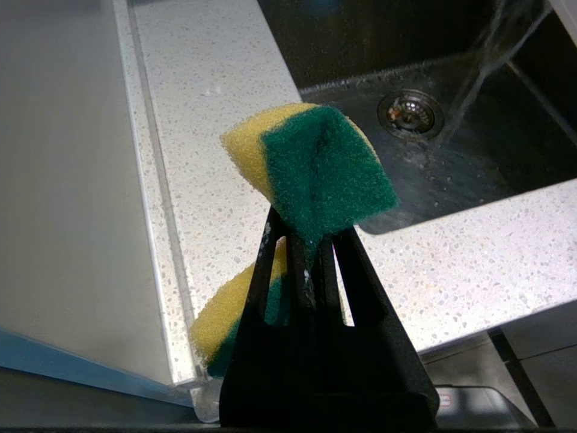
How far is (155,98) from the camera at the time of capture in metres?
0.418

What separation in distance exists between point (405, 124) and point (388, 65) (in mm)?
128

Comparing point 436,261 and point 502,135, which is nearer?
point 436,261

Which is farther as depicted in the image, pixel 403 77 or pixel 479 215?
pixel 403 77

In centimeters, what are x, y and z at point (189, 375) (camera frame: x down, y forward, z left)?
(10.4, 24.8, 6.5)

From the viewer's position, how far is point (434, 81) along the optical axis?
0.742 metres

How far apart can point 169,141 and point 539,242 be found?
1.167 ft

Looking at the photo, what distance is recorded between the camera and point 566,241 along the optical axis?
13.64 inches

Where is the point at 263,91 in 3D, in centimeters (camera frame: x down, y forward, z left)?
(-13.8, 42.8, 2.9)

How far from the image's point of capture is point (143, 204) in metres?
0.303

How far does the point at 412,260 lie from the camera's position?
336 mm

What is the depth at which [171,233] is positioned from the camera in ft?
1.025

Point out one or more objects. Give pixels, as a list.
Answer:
- sponge (318, 168)

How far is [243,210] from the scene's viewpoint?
0.354m

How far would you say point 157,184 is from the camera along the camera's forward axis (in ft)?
1.038

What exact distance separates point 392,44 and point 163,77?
0.442 m

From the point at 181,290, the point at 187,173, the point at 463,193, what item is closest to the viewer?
the point at 181,290

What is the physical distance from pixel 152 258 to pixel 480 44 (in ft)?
2.466
